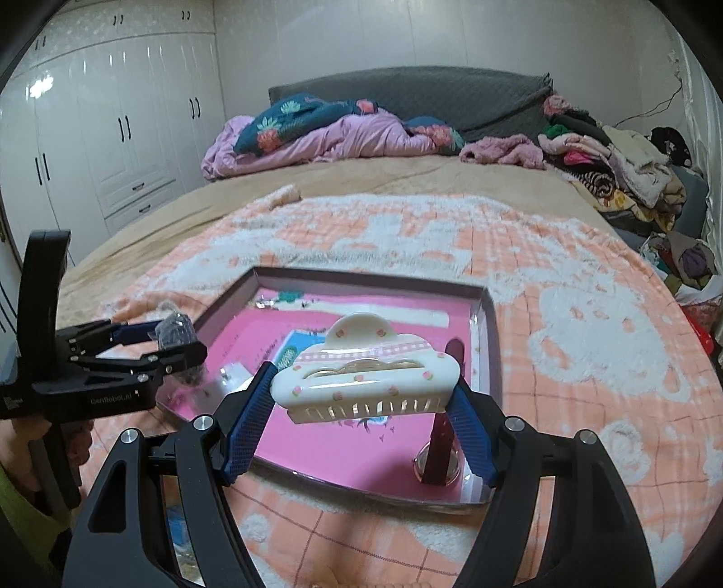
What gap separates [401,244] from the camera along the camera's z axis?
45.6 cm

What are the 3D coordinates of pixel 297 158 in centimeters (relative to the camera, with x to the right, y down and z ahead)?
(-32.5, -73.0, 131.4)

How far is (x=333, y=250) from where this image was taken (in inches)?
17.79

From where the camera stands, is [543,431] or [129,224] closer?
[543,431]

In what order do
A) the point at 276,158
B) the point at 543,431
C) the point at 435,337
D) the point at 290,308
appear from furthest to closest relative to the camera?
the point at 276,158, the point at 290,308, the point at 435,337, the point at 543,431

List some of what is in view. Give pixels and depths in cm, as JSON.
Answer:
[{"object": "orange-and-white plaid blanket", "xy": [587, 289], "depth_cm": 30.9}, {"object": "grey padded headboard", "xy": [406, 97], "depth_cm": 150.5}, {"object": "crumpled pink quilt", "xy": [326, 140], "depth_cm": 125.8}, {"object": "wide bed", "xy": [406, 180], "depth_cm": 83.4}]

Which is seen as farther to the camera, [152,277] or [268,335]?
[152,277]

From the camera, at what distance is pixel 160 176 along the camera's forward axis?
1.76 metres

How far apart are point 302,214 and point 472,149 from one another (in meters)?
0.93

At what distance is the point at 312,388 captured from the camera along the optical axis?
101mm

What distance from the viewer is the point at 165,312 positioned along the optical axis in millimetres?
350

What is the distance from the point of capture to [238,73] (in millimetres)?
1863

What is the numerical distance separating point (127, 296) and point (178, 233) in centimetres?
38.0

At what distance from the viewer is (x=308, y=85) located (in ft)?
5.59

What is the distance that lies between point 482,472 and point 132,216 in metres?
2.52

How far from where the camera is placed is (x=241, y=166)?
1.33 metres

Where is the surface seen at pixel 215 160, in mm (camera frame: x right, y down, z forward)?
(-848, -809, 1346)

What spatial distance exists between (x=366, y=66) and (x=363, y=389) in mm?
2332
